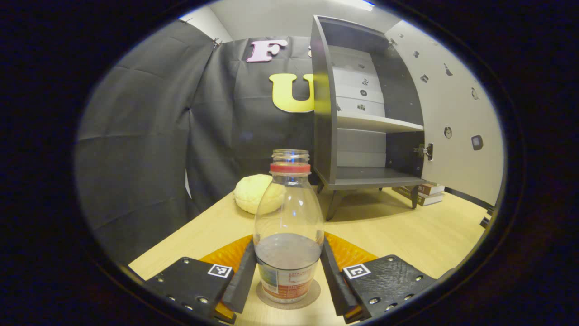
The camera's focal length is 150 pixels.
So is the dark grey cabinet at (362, 122) further from the camera than 19 centimetres, would you say?
Yes

I'm checking: point (181, 218) further than 30 centimetres from the camera?
Yes

Has point (353, 103) got more than 30 centimetres of space between it and the camera?
Yes

